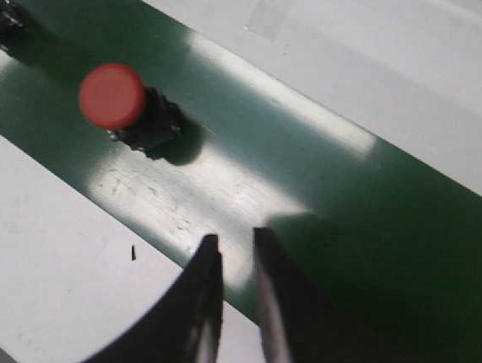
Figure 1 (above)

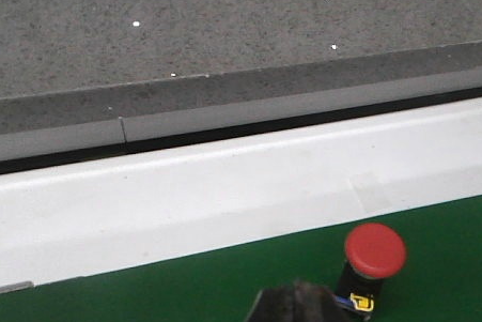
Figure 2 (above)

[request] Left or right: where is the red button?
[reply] right
